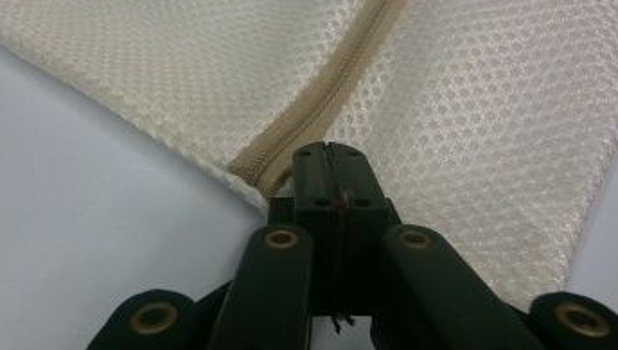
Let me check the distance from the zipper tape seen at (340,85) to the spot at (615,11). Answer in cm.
approximately 10.2 cm
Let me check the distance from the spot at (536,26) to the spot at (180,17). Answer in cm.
approximately 12.9 cm
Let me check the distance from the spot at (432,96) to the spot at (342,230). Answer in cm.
approximately 5.4 cm
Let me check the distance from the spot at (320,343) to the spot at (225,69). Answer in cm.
approximately 9.5 cm
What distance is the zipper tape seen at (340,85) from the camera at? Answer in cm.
approximately 11.7 cm
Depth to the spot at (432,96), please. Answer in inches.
approximately 4.3 in
